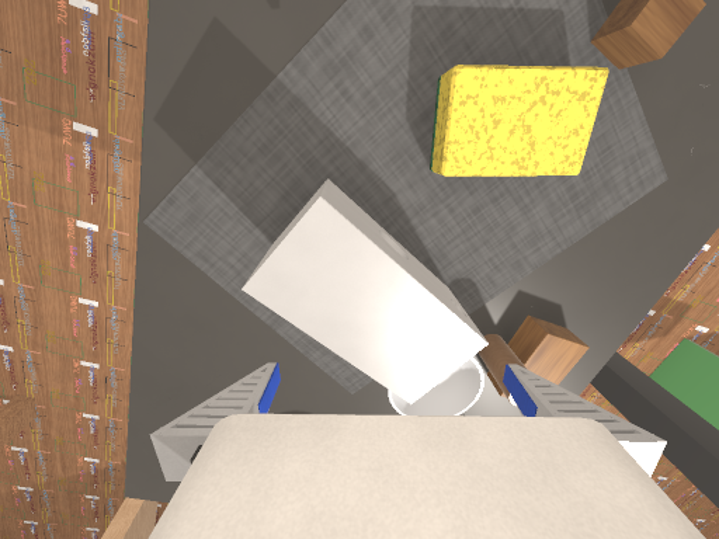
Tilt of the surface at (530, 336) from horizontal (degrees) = 90
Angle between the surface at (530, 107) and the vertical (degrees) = 90
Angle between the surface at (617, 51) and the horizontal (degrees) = 90
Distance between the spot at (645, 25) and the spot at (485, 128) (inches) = 4.3
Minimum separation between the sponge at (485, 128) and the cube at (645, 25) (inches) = 0.9
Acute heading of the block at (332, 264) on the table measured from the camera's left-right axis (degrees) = 43
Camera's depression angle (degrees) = 66
